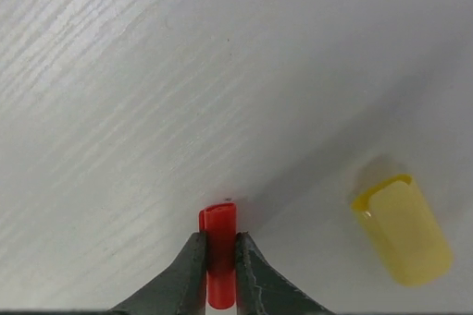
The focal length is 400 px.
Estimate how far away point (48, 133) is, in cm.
13.9
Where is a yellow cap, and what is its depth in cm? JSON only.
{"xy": [392, 208], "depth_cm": 13.2}
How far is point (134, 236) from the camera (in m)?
0.153
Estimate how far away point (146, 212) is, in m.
0.150
